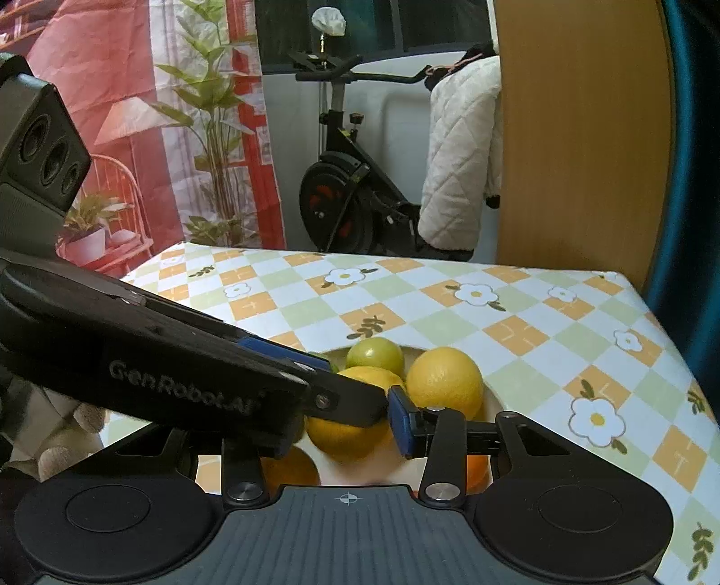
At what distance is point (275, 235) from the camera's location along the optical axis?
4.137ft

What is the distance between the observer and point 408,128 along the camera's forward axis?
1.255 m

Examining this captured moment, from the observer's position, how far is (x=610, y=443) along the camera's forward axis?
0.629 feet

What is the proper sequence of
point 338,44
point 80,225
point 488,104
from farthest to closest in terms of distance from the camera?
point 338,44
point 80,225
point 488,104

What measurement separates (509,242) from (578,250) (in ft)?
0.466

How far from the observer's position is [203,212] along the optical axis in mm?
1042

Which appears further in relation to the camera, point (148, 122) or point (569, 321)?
point (148, 122)

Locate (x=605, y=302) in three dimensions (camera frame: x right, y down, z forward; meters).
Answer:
(0.344, -0.018, 0.352)

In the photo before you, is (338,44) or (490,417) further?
(338,44)

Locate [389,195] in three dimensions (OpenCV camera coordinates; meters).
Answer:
(0.152, -0.425, 1.139)

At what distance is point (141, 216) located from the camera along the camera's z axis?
0.897 meters

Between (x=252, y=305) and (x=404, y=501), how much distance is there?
0.400 meters

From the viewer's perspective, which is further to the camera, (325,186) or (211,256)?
(325,186)

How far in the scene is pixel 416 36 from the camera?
109.3cm

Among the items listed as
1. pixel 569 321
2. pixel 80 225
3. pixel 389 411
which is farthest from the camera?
pixel 80 225

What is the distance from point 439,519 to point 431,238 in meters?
0.843

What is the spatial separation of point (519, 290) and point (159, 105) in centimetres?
108.9

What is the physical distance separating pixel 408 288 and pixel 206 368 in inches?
14.83

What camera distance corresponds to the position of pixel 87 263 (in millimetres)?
820

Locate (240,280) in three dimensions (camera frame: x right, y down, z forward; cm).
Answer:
(-16.2, -5.4, 49.7)

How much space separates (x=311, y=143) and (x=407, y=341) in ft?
5.020

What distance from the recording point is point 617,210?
39.4 cm

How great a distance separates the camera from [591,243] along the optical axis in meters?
0.456
